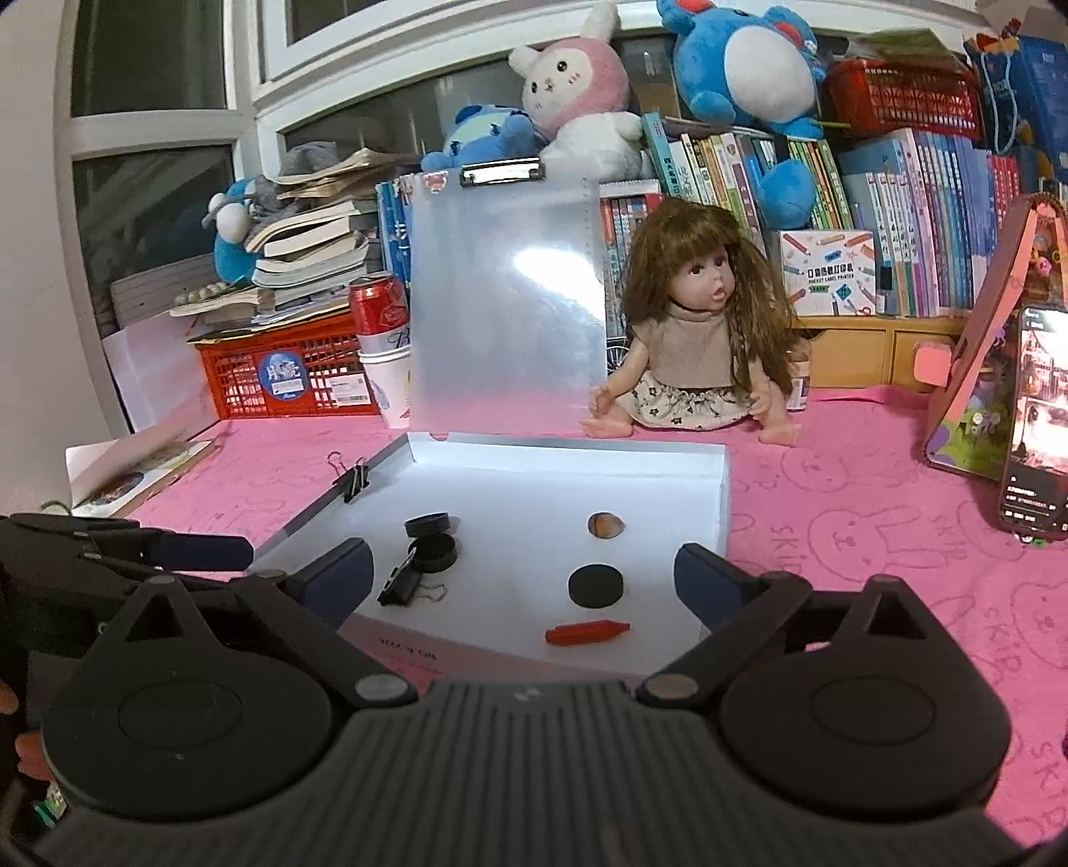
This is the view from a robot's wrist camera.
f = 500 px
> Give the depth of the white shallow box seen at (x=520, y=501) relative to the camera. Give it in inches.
15.3 inches
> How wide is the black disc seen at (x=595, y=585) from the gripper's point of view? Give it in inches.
1.3 inches
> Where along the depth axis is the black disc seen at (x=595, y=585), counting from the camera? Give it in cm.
28.4 centimetres
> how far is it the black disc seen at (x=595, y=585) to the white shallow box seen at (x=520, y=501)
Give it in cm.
12.0 centimetres
